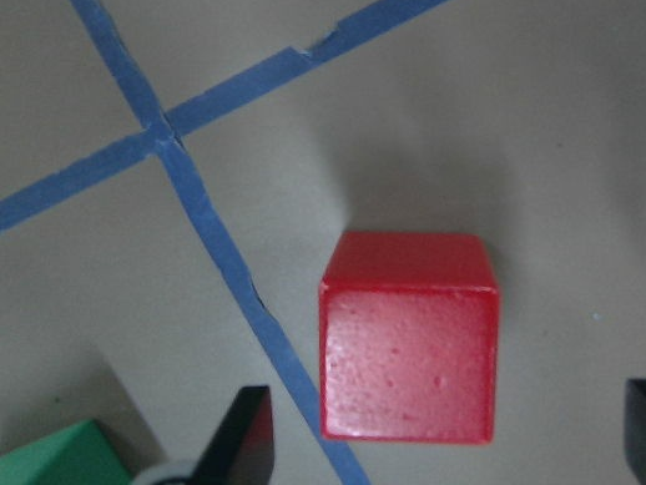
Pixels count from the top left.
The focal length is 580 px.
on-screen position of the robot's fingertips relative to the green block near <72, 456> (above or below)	Above.
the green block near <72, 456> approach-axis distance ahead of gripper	4.0 centimeters.
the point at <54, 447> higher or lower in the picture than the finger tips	Lower.
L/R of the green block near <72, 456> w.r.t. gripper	Left.
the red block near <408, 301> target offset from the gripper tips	Left by 1.0 centimeters; up by 2.6 centimeters; forward by 0.1 centimeters.
